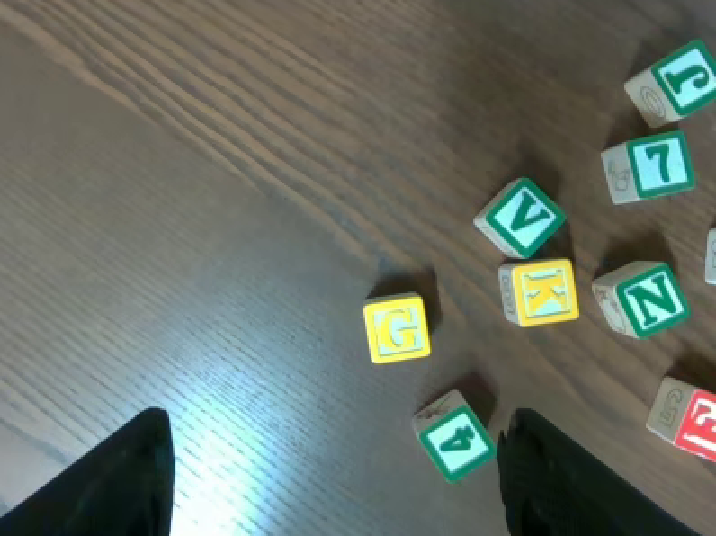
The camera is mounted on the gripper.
- How far away does the yellow cube located at column 396, row 335 sit from the point where this was shot? A rough figure will do.
- 293 millimetres or so.
- What would you say the width of the yellow cube located at column 396, row 335 is? A rough figure will do.
- Around 29 millimetres across.
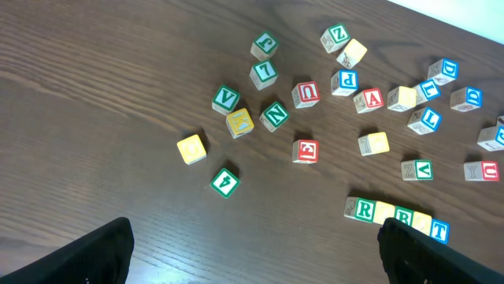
- How far away does the yellow block located at column 383, row 208 sit from the point where this was shot? A rough figure will do.
- 366 millimetres or so.
